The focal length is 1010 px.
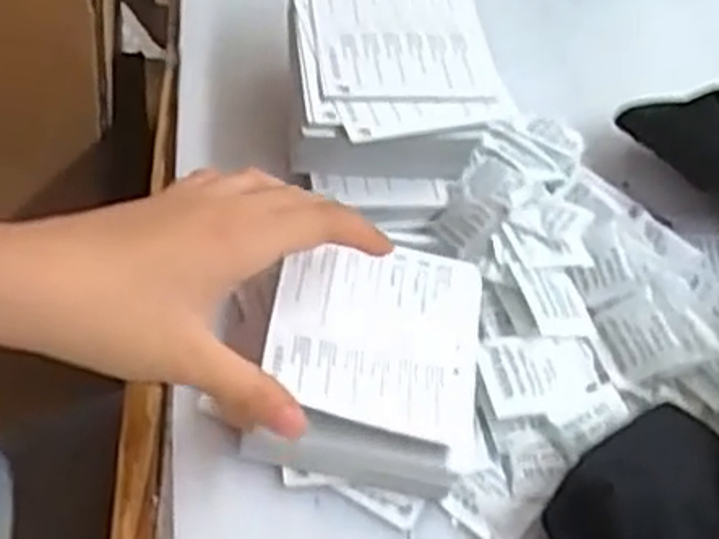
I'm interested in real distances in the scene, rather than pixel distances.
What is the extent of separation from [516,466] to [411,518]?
0.05 metres

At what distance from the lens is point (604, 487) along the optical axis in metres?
0.42

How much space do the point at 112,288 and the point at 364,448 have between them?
138 mm

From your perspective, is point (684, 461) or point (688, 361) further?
point (688, 361)

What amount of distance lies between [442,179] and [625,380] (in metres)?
0.14

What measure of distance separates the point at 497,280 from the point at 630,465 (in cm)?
11.2

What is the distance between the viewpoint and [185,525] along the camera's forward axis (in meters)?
0.42

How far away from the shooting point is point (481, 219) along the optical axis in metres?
0.50

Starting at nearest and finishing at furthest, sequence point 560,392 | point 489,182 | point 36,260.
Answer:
point 36,260 → point 560,392 → point 489,182

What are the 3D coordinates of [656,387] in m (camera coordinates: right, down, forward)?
(0.140, 0.055, 0.483)

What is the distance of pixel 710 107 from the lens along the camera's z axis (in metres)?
0.54

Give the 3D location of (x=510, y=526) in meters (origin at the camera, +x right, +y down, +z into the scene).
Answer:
(0.064, 0.108, 0.441)

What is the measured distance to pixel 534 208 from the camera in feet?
1.69

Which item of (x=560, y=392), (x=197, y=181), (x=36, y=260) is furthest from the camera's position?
(x=560, y=392)

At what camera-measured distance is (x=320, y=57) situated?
0.52 m

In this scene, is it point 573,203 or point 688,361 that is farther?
point 573,203

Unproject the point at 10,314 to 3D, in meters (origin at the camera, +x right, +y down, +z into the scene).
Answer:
(-0.117, 0.015, 0.341)

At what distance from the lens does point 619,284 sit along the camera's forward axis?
504 millimetres

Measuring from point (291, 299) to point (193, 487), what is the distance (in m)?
0.09

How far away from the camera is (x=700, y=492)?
424 mm

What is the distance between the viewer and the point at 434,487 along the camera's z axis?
0.44 meters

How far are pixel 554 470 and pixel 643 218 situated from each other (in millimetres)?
151
